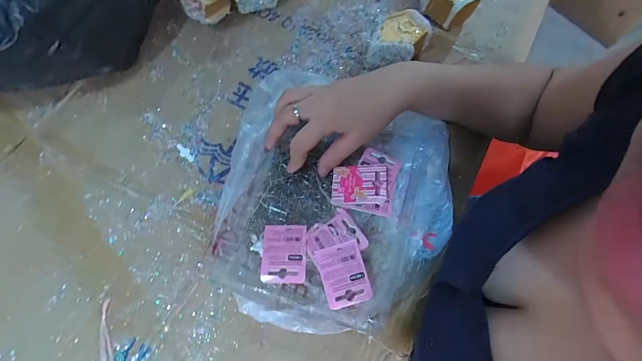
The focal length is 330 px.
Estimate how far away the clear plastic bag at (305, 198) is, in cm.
37.0
